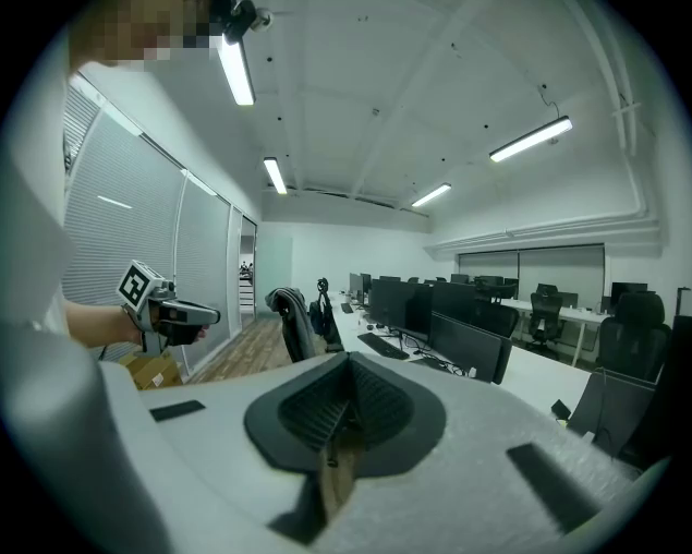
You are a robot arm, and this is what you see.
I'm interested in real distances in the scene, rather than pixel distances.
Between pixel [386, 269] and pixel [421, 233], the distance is 178.2 cm.
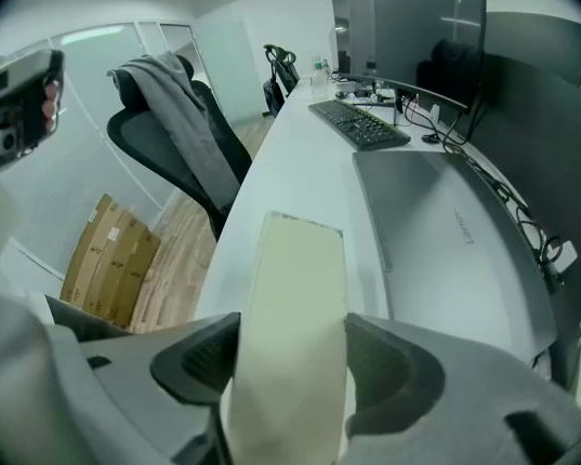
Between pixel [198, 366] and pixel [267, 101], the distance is 177.3 cm.
